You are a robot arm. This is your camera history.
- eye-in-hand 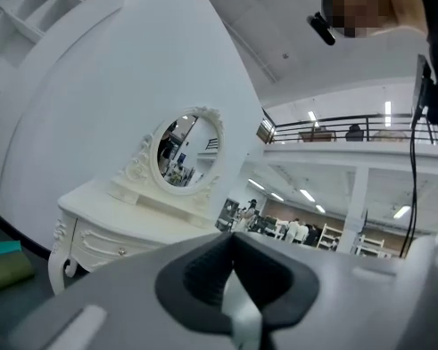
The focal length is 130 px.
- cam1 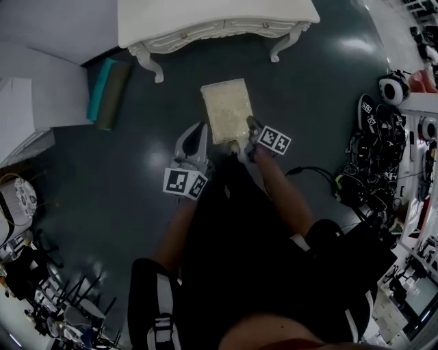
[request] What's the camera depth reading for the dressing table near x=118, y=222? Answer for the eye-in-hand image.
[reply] 0.457 meters
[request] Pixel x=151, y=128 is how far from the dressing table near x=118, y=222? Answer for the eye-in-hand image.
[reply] 0.582 meters
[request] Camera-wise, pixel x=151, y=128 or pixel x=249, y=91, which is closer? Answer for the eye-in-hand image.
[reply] Pixel x=151, y=128
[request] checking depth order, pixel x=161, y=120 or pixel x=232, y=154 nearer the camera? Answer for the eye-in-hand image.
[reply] Pixel x=161, y=120
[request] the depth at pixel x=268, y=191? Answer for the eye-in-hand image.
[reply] 5.252 meters
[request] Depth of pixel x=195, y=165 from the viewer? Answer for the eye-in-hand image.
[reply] 1.042 meters
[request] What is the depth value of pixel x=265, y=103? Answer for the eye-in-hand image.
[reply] 4.062 meters
